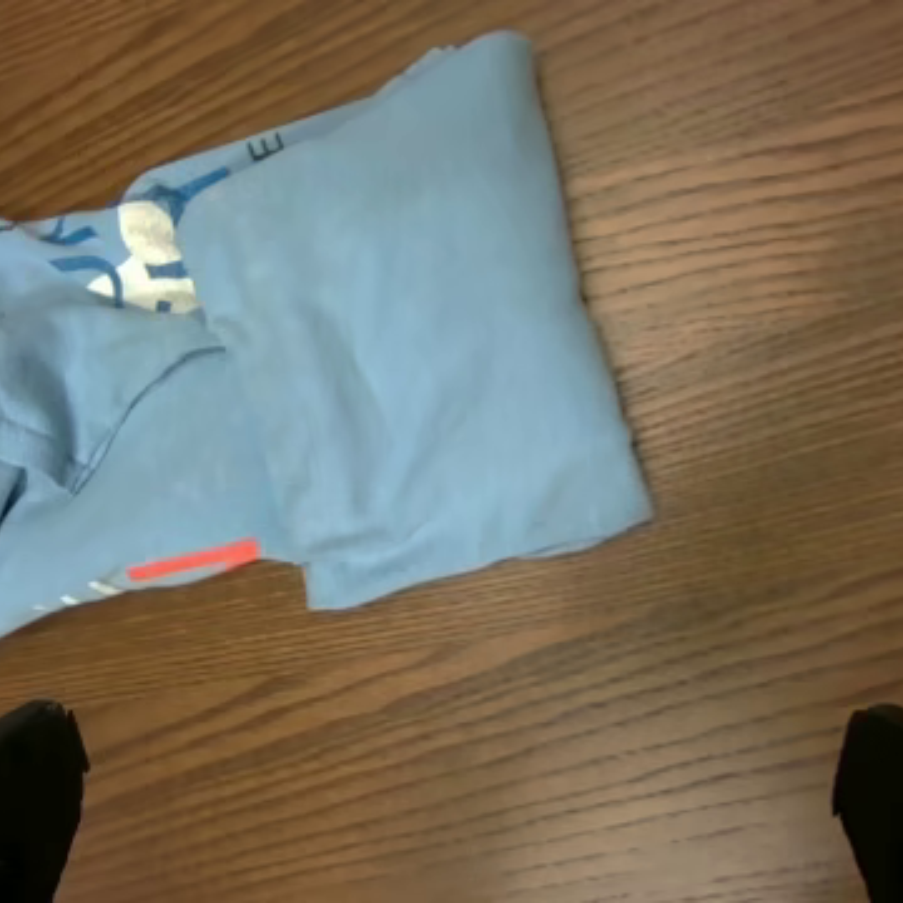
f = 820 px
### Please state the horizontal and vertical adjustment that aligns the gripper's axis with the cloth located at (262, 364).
left 7.4 centimeters and down 2.5 centimeters

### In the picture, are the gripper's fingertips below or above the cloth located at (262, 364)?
below

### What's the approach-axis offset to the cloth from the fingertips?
21.2 centimeters

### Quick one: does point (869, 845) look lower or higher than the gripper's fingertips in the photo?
lower

